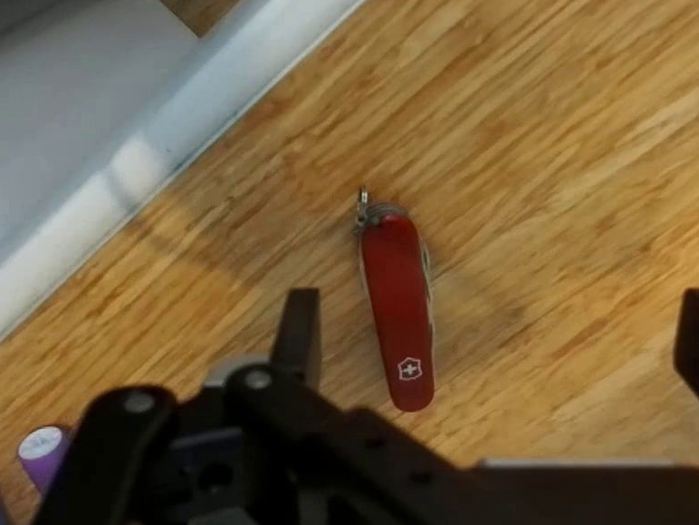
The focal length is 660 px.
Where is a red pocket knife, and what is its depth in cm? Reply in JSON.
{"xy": [393, 255], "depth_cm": 22.9}
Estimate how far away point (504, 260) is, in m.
0.254
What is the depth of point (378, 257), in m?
0.230
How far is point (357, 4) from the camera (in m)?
0.206
